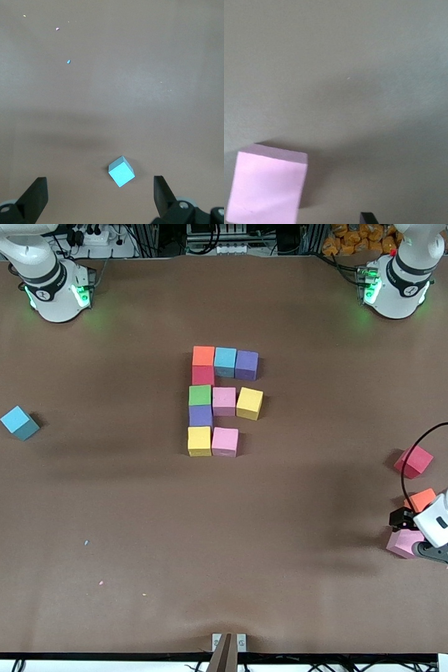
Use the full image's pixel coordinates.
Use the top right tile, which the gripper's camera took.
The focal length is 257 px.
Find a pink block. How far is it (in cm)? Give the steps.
Position in the image: (267, 191)
Edges: (232, 181), (301, 194)
Apparent size = sqrt((301 - 232)**2 + (194 - 181)**2) = 70 px
Physical size ~ 6.0 cm
Distance from the camera = focal length * physical size / apparent size = 257 * 6.0 / 70 = 22.0 cm
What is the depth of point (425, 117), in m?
0.273
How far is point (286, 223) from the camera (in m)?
0.221
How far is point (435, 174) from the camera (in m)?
0.276
